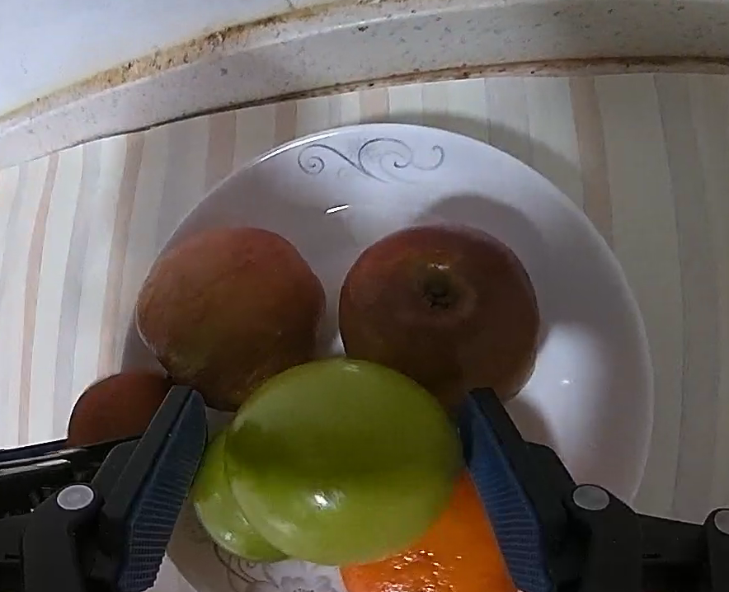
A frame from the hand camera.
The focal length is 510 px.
Is a green apple in the frame? (yes/no)
yes
Give a pixel on the white plate, and its distance along the optical axis in mm.
(x=597, y=364), 159 mm
Estimate the true distance between pixel (x=538, y=50) and pixel (x=216, y=214). Use mm. A rough figure will do. Tell me briefly.
Just about 147 mm.
Quick one: depth of the speckled counter ledge located at (x=499, y=36)? Use mm. A rough figure will do. Tell me briefly.
It's about 176 mm away.
